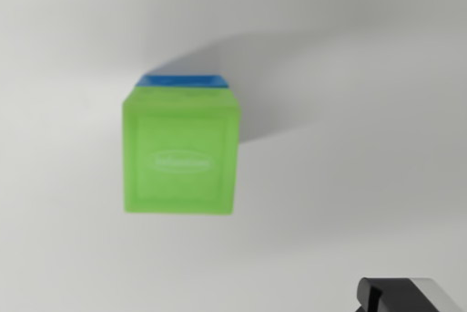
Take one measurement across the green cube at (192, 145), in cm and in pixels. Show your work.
True span ~ 5.2 cm
Endpoints: (124, 145), (237, 145)
Apparent span = 237 - 124 = 113 px
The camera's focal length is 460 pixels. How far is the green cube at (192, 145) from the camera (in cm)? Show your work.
Depth = focal length * true span / apparent span = 460 * 5.2 / 113 = 21.2 cm
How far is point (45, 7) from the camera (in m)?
0.298
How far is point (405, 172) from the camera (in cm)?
32.8
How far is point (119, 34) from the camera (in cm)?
30.2
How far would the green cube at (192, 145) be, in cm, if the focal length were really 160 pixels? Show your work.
Depth = focal length * true span / apparent span = 160 * 5.2 / 113 = 7.4 cm
